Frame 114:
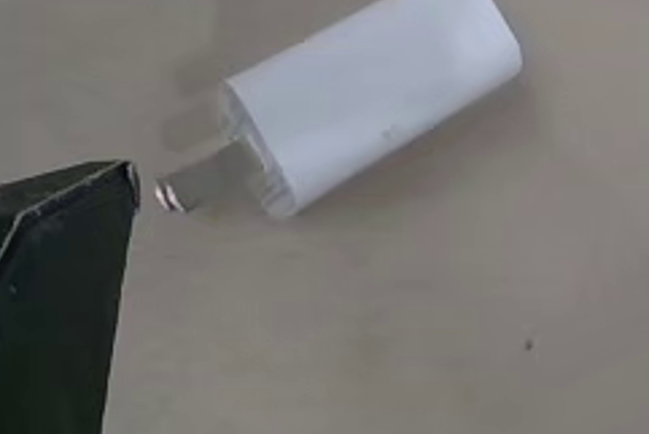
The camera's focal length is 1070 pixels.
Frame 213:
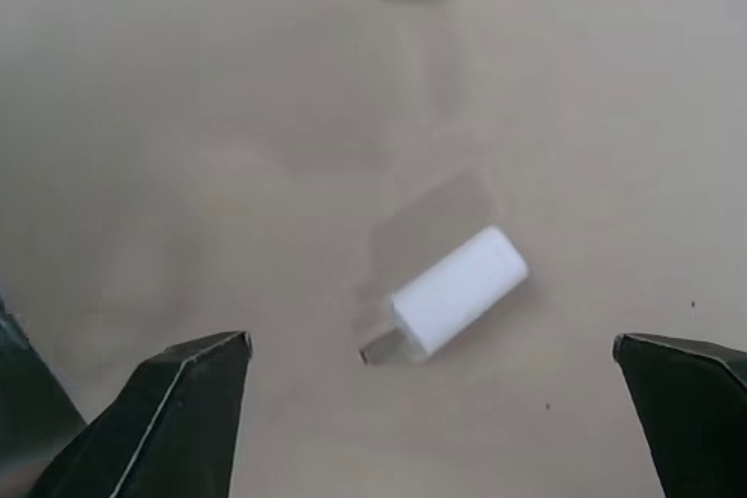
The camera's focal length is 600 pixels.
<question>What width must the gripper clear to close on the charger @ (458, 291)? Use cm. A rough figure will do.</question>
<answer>~2 cm</answer>
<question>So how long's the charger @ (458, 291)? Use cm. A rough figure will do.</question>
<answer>~7 cm</answer>
